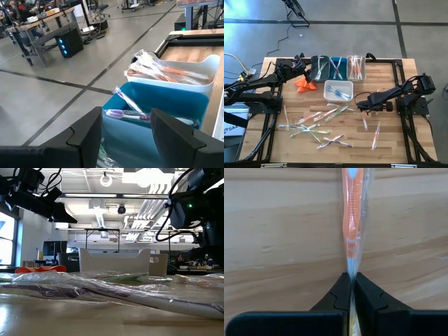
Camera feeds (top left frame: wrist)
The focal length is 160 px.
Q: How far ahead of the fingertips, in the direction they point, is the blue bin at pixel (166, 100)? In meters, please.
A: 0.229
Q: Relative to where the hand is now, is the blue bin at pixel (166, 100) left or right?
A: right
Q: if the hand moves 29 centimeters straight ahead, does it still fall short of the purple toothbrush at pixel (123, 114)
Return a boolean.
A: false
